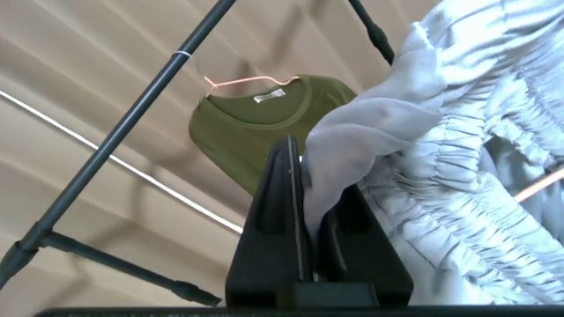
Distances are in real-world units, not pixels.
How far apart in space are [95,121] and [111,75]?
94 mm

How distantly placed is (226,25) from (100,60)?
261mm

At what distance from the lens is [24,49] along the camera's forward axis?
0.46 m

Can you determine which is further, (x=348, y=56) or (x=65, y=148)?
(x=348, y=56)

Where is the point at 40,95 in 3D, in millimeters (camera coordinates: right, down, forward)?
(-410, -108, 490)

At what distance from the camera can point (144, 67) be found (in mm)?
561

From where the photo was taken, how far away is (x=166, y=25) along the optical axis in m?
0.56

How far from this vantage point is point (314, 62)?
2.489 feet

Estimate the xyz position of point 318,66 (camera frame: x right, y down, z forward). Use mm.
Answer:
(105, -246, 771)

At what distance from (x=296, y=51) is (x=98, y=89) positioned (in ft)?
1.48

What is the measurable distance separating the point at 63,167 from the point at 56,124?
0.08 m

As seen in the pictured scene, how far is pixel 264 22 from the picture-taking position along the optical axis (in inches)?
26.26

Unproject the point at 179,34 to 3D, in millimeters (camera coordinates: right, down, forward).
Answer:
(-202, -250, 578)

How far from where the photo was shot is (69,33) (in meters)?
0.49

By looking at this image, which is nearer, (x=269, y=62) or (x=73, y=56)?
(x=73, y=56)

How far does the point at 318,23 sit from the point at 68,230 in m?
0.74

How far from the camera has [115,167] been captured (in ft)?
1.91

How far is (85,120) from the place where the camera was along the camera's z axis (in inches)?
21.01

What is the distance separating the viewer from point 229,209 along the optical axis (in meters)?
0.79

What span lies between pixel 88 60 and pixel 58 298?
1.653ft

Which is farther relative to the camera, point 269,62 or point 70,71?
point 269,62
